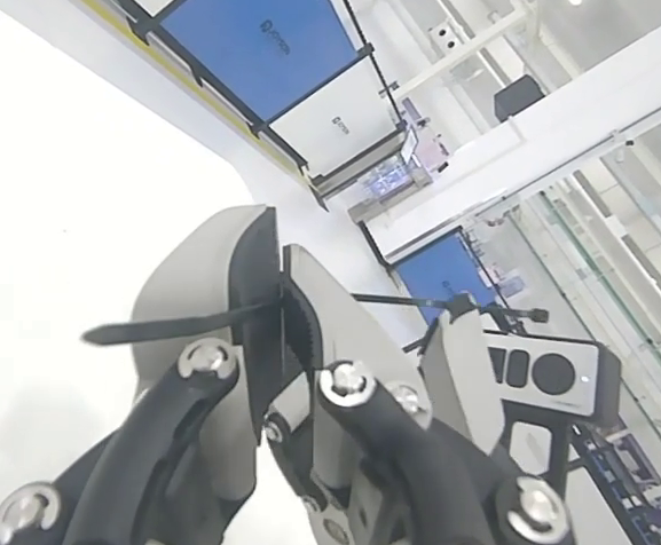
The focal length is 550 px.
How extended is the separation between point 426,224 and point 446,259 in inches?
24.91

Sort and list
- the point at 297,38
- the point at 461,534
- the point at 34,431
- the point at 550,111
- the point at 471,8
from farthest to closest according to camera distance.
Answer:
the point at 471,8 → the point at 550,111 → the point at 297,38 → the point at 34,431 → the point at 461,534

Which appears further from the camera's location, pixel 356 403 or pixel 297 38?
pixel 297 38

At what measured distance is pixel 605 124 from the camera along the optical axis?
10.087 feet

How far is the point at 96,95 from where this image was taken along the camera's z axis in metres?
0.45

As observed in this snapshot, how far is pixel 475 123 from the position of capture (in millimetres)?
5147

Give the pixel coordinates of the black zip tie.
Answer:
(164, 324)

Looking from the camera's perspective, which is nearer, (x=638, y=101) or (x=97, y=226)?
(x=97, y=226)

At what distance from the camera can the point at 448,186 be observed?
3735 millimetres

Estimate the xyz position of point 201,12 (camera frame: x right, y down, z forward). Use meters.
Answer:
(-0.603, -1.219, 2.317)

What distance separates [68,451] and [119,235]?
0.602 feet

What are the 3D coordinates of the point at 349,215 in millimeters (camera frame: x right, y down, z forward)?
(165, -498, 4579)

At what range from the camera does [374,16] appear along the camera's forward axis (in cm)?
515.5

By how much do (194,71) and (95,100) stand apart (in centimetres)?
243.5

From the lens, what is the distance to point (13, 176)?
0.997ft

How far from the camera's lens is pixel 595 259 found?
5483 mm

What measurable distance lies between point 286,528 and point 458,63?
17.738ft

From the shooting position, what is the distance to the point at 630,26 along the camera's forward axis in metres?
4.12
